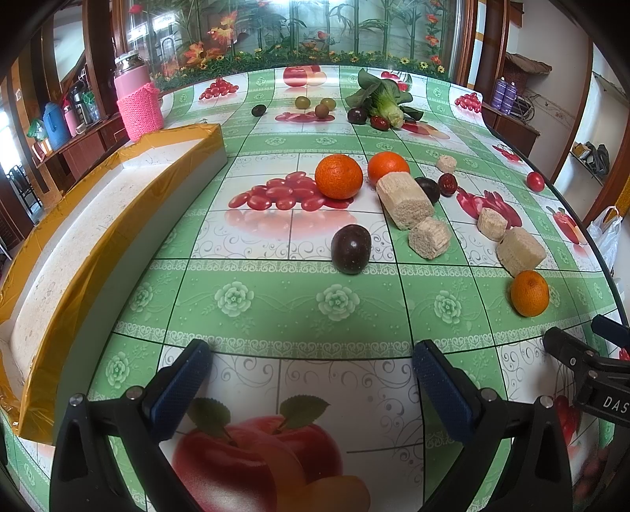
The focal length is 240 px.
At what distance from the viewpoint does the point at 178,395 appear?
71 mm

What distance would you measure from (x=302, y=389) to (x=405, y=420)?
0.165 ft

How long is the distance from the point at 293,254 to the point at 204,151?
119 millimetres

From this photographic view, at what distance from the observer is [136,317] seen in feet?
0.390

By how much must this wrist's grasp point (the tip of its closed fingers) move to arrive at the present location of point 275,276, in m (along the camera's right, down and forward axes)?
(-0.021, -0.032, 0.008)

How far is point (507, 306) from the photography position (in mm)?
124

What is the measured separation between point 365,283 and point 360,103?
0.932ft

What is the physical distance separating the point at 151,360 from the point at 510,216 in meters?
0.321

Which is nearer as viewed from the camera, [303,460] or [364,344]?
[303,460]

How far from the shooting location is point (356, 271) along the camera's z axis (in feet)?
0.435

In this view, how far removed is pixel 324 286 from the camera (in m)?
0.135

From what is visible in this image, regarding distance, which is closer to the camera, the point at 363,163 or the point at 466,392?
the point at 466,392

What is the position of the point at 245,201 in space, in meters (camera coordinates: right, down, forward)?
(-0.051, -0.055, 0.180)

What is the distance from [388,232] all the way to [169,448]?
0.184 metres

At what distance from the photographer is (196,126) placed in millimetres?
189

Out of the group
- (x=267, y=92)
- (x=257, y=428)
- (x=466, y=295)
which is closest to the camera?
(x=257, y=428)

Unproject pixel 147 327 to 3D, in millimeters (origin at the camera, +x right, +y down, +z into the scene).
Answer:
(-96, 33, 116)

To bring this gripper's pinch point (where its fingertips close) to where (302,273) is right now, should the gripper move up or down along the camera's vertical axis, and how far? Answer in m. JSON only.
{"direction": "up", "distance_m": 0.034}

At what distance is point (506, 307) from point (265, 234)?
17.3 cm

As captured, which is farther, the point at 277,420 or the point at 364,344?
the point at 364,344

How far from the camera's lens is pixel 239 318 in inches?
4.81

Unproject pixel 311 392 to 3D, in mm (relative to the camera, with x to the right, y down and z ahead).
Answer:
(0, 55, 99)

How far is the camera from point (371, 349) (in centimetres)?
11.2

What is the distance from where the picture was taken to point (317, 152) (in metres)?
0.229

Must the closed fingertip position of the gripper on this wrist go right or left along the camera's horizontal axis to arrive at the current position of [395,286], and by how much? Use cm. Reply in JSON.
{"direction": "right", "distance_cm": 4.9}

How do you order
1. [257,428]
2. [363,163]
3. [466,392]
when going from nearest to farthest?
1. [466,392]
2. [257,428]
3. [363,163]

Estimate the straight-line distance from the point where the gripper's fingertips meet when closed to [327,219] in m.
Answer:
0.080
